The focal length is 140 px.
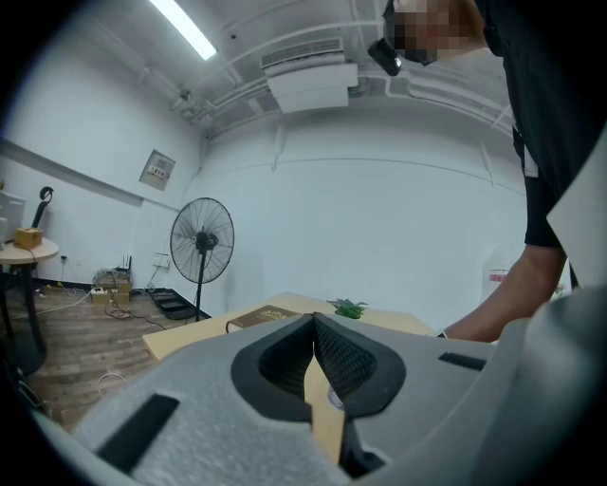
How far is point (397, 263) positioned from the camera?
106.4cm

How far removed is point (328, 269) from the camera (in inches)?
48.21

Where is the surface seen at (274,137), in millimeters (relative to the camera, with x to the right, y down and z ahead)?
(-437, -1449, 1671)

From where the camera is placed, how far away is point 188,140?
69.16 inches

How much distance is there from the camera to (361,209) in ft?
3.987

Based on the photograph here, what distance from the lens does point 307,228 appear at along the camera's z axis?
1.334 meters

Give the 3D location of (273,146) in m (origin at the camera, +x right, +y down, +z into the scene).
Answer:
(-0.430, -1.261, 1.640)

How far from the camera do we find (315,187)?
4.518 ft

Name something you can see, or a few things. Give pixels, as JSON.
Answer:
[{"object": "wall plaque", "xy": [156, 169]}]

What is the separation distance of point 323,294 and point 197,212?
136.9cm

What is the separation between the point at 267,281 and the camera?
1.373m

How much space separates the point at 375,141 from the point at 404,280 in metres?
1.423

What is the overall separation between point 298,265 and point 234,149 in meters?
2.066

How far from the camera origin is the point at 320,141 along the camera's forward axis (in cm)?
145.4

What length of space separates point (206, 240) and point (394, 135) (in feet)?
7.301

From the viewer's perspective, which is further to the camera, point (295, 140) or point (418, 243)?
point (295, 140)

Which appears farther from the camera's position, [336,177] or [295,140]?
[295,140]
